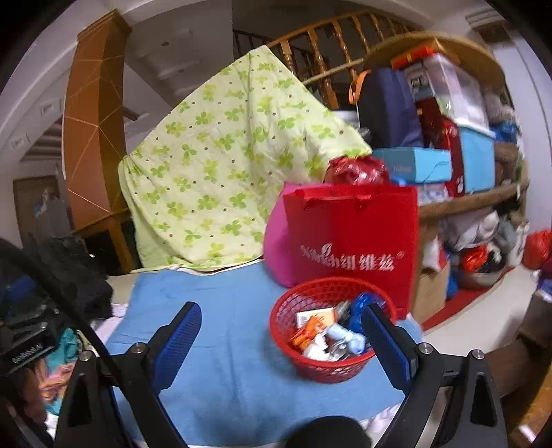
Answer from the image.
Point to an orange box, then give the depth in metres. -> (320,313), 0.410 meters
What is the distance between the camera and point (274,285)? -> 0.776 meters
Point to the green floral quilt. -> (221,165)
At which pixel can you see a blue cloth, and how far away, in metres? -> (221,310), 0.668 meters
